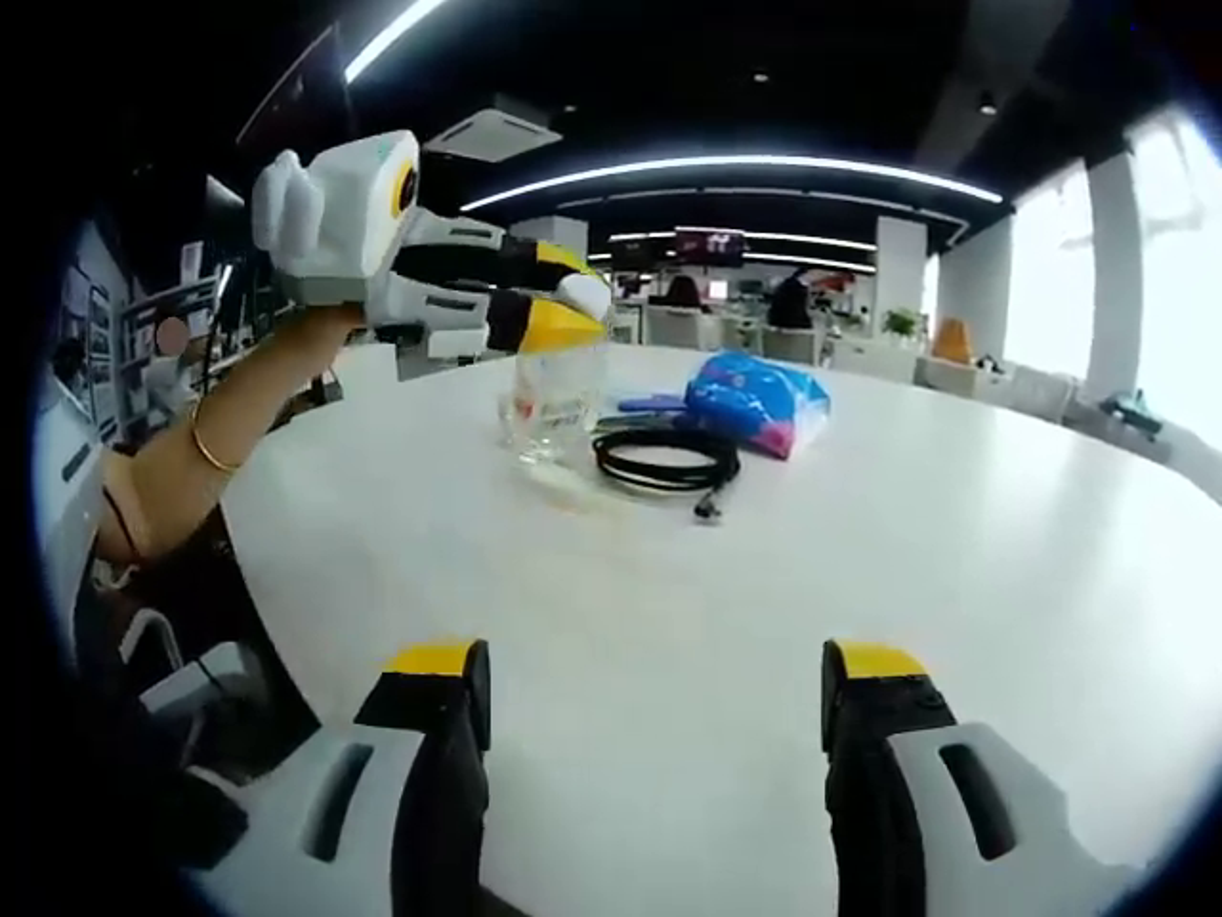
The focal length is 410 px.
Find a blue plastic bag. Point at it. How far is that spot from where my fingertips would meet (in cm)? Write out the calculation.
Where the fingertips would meet: pixel (684, 631), depth: about 12.8 cm
Blue plastic bag: pixel (770, 405), depth: about 39.7 cm
Ahead = object depth - fingertip depth = 39.7 - 12.8 = 26.9 cm
Right of the fingertips: about 11.0 cm
Down from the fingertips: about -11.6 cm
Straight-line distance = sqrt(ahead^2 + right^2 + down^2) = sqrt(26.9^2 + 11.0^2 + (-11.6)^2) = 31.3 cm
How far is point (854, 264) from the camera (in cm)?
495.4
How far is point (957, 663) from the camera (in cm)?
14.6
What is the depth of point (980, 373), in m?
2.441
